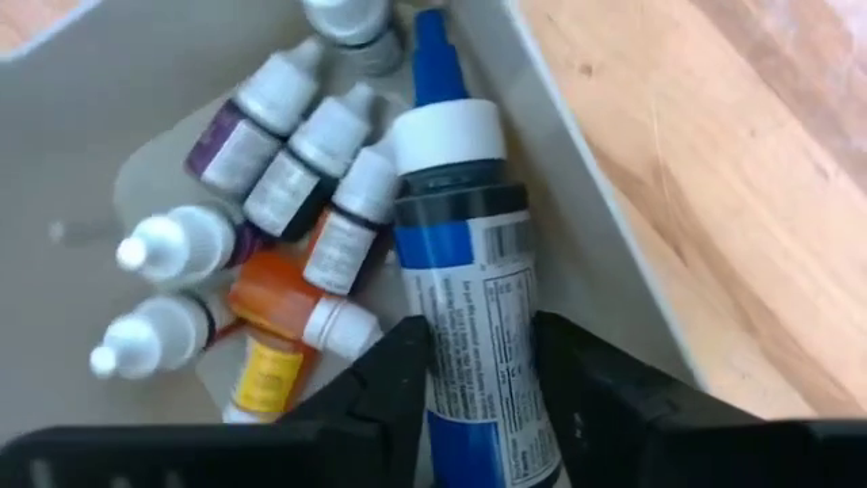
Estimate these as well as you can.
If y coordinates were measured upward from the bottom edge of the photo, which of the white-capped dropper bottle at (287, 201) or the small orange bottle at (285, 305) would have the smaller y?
The small orange bottle
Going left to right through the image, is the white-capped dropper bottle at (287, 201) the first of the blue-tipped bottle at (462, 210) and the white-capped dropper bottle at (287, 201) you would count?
Yes
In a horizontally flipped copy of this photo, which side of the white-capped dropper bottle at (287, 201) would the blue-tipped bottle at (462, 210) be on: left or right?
Left
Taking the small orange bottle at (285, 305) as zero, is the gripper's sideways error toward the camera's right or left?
Right
